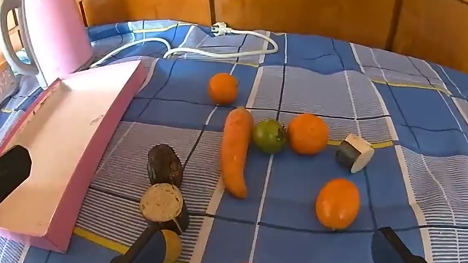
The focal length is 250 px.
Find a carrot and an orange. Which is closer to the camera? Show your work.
Carrot: at (238, 125), depth ≈ 23.8 cm
Orange: at (339, 199), depth ≈ 17.6 cm
Comparison: 17.6 < 23.8
Closer: orange
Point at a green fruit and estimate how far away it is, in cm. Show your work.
Location: (268, 132)
Edges: (269, 118), (269, 153)
Span in pixels = 153 − 118 = 35 px
Physical span ≈ 3.3 cm
Distance from the camera = focal length × physical span ÷ span in pixels = 250 × 3.3 ÷ 35 = 23.6 cm
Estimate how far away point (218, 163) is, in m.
0.233
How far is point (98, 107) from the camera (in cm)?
29.3
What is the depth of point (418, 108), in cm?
31.2
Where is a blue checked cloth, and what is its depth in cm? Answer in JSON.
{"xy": [459, 175], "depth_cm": 22.2}
